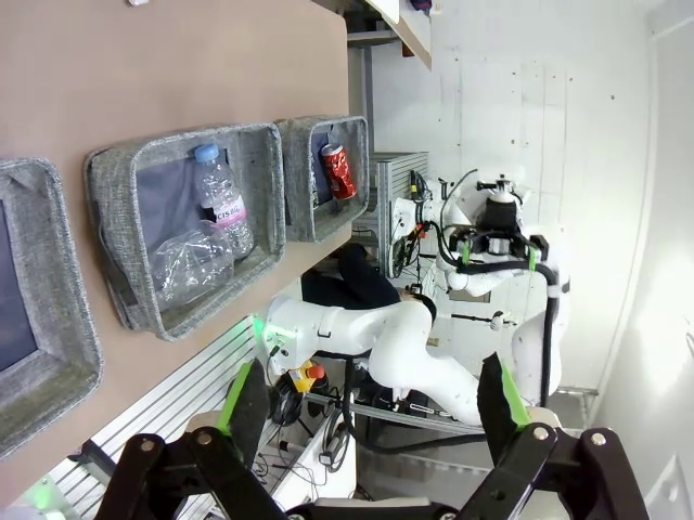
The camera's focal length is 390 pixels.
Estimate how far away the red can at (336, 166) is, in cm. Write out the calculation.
True span ≈ 13.6 cm
Edge pixels: (330, 144), (345, 200)
Apparent span = √((345 - 330)² + (200 - 144)²) = 58 px
Depth = focal length × true span / apparent span = 390 × 13.6 / 58 = 91.4 cm
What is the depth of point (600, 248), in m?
3.05
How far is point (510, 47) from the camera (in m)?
2.82
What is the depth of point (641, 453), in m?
2.31
